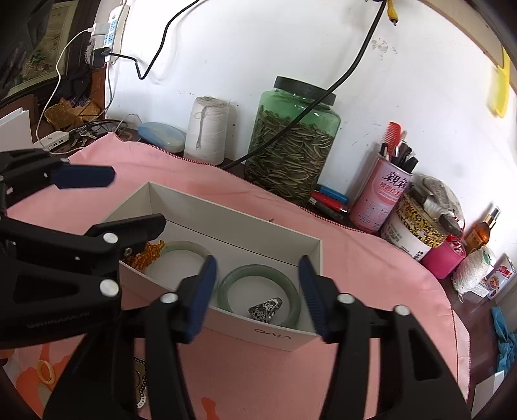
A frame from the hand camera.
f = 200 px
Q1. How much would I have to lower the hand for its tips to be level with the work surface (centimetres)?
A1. The tips are 5.2 centimetres up.

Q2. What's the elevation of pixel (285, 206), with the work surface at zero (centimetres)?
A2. It's 1.9 centimetres up.

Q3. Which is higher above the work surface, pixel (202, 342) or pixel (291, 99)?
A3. Pixel (291, 99) is higher.

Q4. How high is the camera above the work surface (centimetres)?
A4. It's 15.9 centimetres up.

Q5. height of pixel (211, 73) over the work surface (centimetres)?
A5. It's 14.9 centimetres up.

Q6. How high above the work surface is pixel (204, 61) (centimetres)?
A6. Its height is 17.3 centimetres.

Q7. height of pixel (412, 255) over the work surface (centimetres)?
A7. Its height is 1.7 centimetres.

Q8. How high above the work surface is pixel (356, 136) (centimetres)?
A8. Its height is 11.5 centimetres.

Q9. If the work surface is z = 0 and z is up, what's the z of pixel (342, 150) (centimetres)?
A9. Its height is 8.3 centimetres.

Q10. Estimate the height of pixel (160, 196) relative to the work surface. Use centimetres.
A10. It's 3.1 centimetres up.

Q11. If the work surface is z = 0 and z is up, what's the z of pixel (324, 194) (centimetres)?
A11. Its height is 0.0 centimetres.

